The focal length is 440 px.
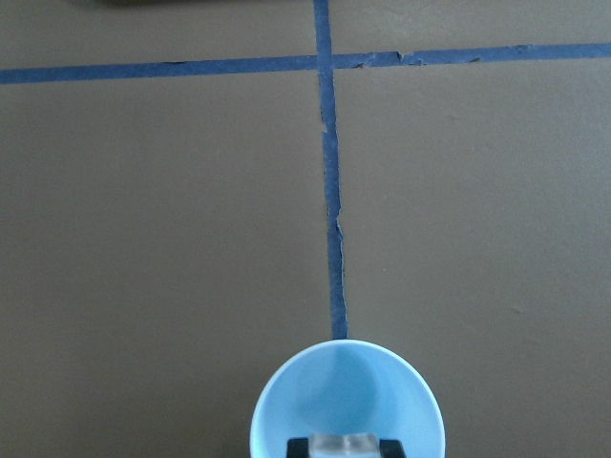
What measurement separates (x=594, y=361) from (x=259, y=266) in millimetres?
207

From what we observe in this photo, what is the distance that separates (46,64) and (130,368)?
0.198m

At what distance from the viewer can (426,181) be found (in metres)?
0.274

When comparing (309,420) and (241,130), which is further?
(241,130)

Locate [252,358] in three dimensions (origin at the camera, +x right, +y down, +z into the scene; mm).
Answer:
(-32, 76, 258)

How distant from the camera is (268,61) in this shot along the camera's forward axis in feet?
0.927

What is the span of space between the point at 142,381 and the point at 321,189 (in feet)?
0.505

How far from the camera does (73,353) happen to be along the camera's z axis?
0.256m

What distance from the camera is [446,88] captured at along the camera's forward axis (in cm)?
28.2

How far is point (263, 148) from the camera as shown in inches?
10.82

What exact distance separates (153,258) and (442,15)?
241mm

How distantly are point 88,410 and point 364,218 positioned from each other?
19.5 centimetres

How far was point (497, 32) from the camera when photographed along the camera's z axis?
0.288 m

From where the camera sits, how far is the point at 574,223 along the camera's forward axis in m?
0.272

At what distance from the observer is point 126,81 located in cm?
27.9

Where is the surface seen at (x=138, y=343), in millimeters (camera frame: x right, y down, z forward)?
(-98, 67, 258)

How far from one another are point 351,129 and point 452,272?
0.108 meters

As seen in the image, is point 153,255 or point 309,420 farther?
point 153,255

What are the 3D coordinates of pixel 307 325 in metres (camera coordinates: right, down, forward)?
(0.001, 0.058, 0.261)

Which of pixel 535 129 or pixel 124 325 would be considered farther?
pixel 535 129

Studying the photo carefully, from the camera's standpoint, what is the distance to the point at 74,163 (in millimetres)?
272
